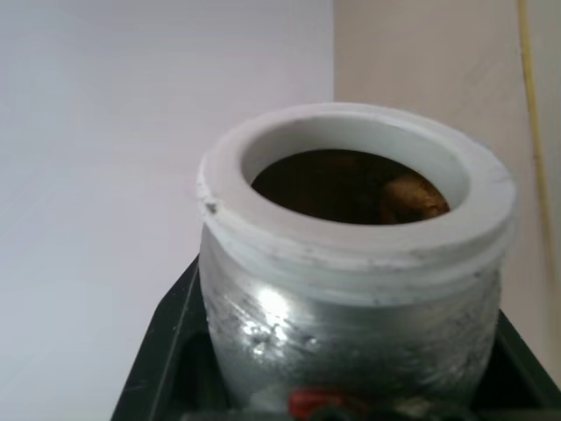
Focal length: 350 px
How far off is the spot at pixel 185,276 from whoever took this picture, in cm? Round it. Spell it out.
Seven centimetres

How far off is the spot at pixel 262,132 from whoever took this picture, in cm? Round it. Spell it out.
Six centimetres

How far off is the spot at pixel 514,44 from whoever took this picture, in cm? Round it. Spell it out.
Twenty-two centimetres

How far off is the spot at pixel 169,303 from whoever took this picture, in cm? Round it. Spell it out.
Six centimetres

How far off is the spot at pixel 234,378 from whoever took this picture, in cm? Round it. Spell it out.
Six centimetres

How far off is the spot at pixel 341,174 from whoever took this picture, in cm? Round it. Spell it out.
Seven centimetres

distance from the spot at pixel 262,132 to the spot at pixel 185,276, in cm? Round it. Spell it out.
Three centimetres

